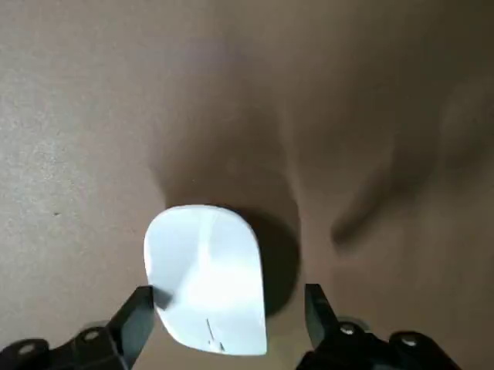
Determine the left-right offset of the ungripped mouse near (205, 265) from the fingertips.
It's 0.4 in left.

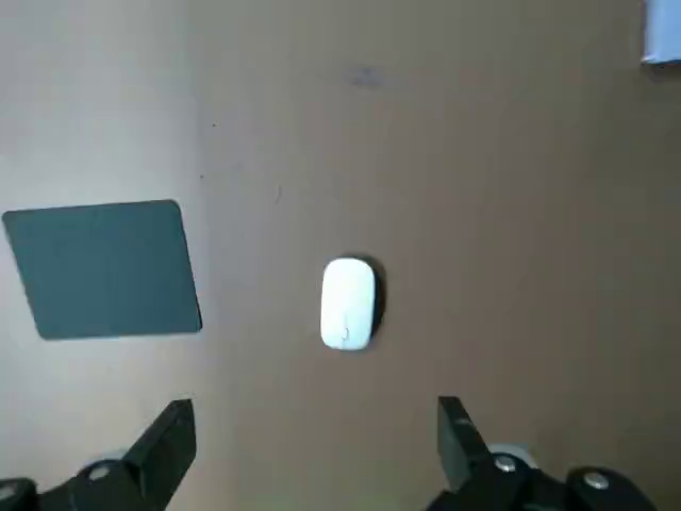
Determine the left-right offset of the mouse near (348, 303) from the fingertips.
It's 0.6 in right.

